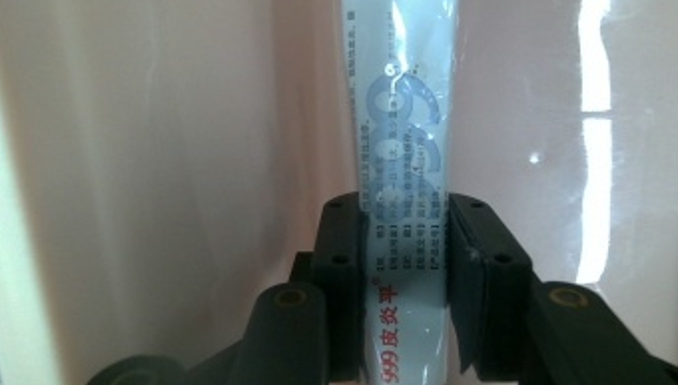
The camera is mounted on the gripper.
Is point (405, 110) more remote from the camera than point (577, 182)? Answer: no
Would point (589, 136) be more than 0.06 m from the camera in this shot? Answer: yes
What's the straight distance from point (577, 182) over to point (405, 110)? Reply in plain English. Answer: The distance from point (577, 182) to point (405, 110) is 0.095 m.
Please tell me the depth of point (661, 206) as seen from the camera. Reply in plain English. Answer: The camera sees point (661, 206) at a depth of 0.142 m.
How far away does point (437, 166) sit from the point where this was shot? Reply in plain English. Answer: Point (437, 166) sits 0.091 m from the camera.
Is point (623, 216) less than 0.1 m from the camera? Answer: no
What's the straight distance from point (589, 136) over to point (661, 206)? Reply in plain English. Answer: Point (589, 136) and point (661, 206) sit about 0.034 m from each other.
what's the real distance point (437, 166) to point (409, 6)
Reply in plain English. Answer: A string stretched from point (437, 166) to point (409, 6) would measure 0.032 m.
